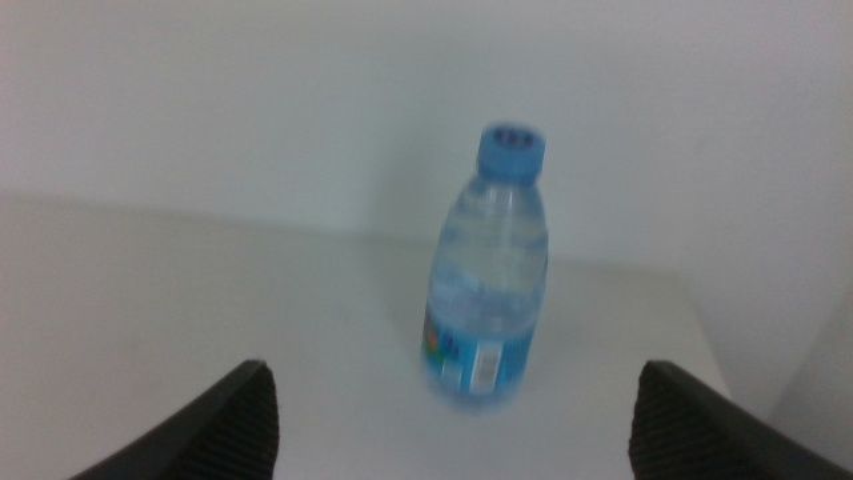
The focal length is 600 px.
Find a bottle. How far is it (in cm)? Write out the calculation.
Location: (493, 291)
Endpoints: (434, 255), (546, 274)
Apparent span = sqrt((546 - 434)^2 + (274 - 255)^2) = 114 px
Real span ≈ 6.2 cm
Depth = focal length * real span / apparent span = 600 * 6.2 / 114 = 32.6 cm
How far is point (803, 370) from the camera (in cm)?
54.2
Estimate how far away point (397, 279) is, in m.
0.455
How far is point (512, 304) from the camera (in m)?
0.322
